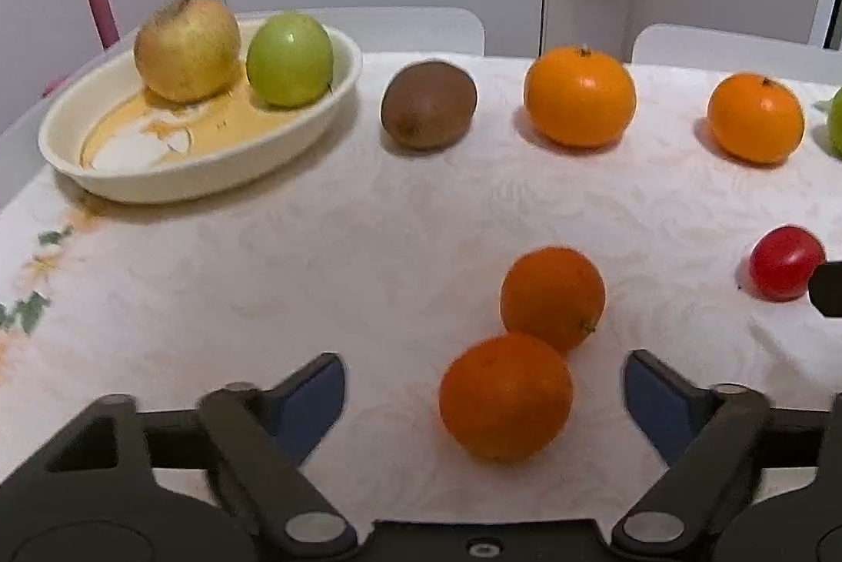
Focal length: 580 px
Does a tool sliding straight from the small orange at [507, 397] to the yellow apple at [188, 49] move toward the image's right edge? no
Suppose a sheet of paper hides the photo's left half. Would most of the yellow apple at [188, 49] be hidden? yes
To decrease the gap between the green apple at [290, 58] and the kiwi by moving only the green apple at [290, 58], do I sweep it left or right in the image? right
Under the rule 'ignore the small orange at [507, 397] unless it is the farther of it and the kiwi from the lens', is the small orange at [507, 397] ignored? yes
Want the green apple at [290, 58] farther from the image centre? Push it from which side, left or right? right
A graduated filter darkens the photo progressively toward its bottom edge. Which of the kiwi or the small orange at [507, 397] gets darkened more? the small orange
